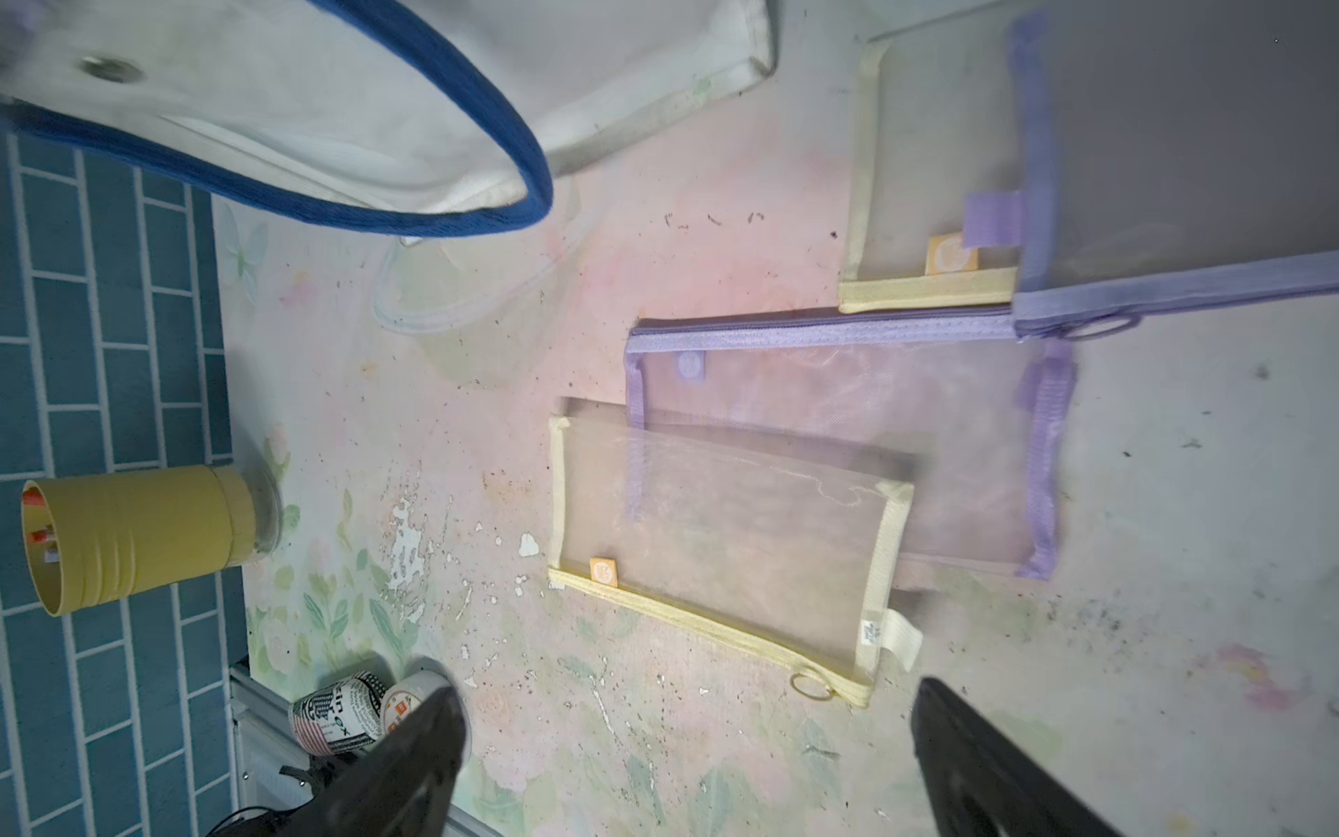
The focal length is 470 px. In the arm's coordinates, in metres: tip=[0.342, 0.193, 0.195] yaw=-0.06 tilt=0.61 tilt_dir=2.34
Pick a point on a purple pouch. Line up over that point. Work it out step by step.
Purple pouch: pixel (905, 435)
Where the gripper would land: (832, 514)
Offset right in the image: about 0.035 m
Offset up in the image: about 0.041 m
Image right, in the arm's axes = (cos(yaw), sin(yaw)) = (cos(-0.06), sin(-0.06)) = (0.998, -0.060)
Image up, in the arm's axes = (-sin(yaw), cos(yaw)) = (0.060, 0.998)
Move = offset right * image right + offset up * image up = 0.035 * (0.998, -0.060) + 0.041 * (0.060, 0.998) = (0.037, 0.039) m
Target = tip + move = (0.342, 0.193) + (0.037, 0.039) = (0.379, 0.232) m
Distance to move = sqrt(0.037^2 + 0.039^2) = 0.054 m
Lined up to begin with (within 0.02 m)? 0.054 >= 0.02, so no
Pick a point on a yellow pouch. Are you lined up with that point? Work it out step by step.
Yellow pouch: pixel (724, 522)
Where the gripper would land: (832, 514)
Offset right in the image: about -0.061 m
Offset up in the image: about -0.012 m
Image right, in the arm's axes = (cos(yaw), sin(yaw)) = (cos(-0.06), sin(-0.06)) = (0.998, -0.060)
Image up, in the arm's axes = (-sin(yaw), cos(yaw)) = (0.060, 0.998)
Move = offset right * image right + offset up * image up = -0.061 * (0.998, -0.060) + (-0.012) * (0.060, 0.998) = (-0.062, -0.008) m
Target = tip + move = (0.342, 0.193) + (-0.062, -0.008) = (0.280, 0.185) m
Distance to move = sqrt((-0.062)^2 + (-0.008)^2) = 0.063 m
Lined up (within 0.02 m)? 0.063 >= 0.02, so no
